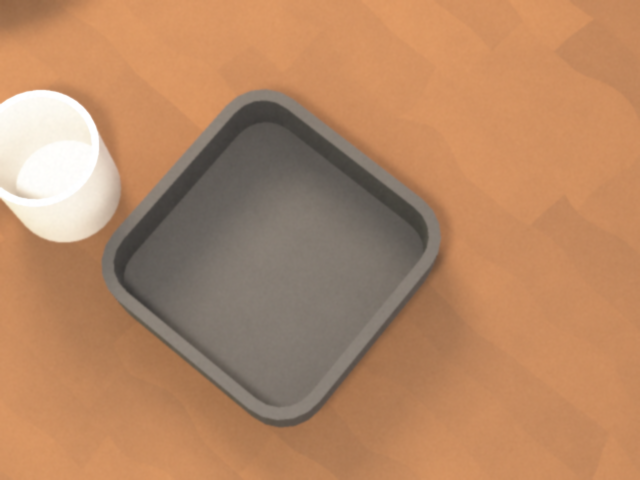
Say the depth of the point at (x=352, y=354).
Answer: about 73.5 centimetres
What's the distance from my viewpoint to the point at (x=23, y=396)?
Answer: about 77.3 centimetres
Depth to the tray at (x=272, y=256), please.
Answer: about 79.0 centimetres
